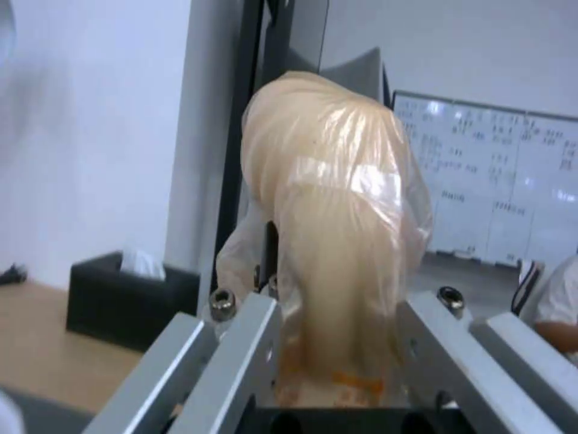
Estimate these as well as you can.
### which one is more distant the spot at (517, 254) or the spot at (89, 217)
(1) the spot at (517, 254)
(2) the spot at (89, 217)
(1) the spot at (517, 254)

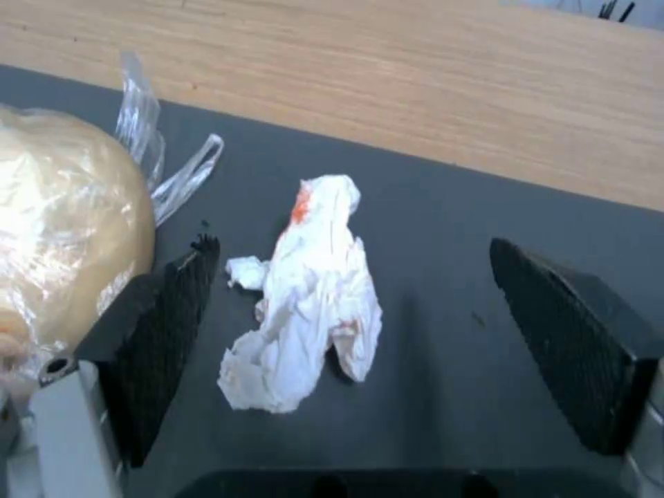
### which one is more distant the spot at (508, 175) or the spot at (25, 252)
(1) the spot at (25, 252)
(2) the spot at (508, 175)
(2) the spot at (508, 175)

